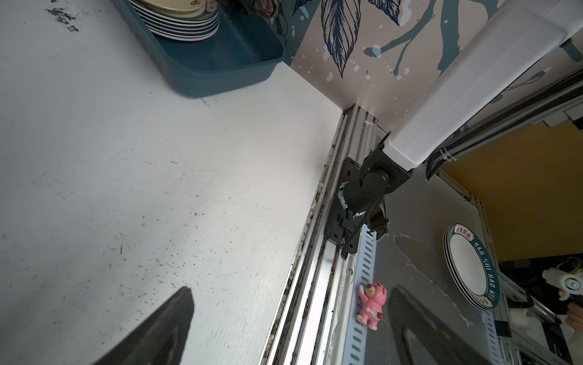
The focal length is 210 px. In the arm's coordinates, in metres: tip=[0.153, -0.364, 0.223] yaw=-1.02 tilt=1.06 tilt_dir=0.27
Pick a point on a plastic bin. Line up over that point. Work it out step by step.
Plastic bin: pixel (215, 62)
Going straight down, the gripper lands at: (214, 303)
Error right in the picture: about -0.069 m
Error up in the picture: about 0.399 m
Picture right, in the arm's axes = (cos(yaw), sin(yaw)) = (cos(-1.02), sin(-1.02)) = (0.523, -0.852)
Picture up, in the arm's axes = (-sin(yaw), cos(yaw)) = (0.852, 0.523)
Move = error right * picture right + error up * picture up = -0.069 * (0.523, -0.852) + 0.399 * (0.852, 0.523) = (0.304, 0.267) m
New position = tip + move = (0.153, -0.364) + (0.304, 0.267) = (0.457, -0.097) m
Distance to move = sqrt(0.304^2 + 0.267^2) = 0.405 m
Lined up before moving (within 0.02 m)? 0.405 >= 0.02, so no
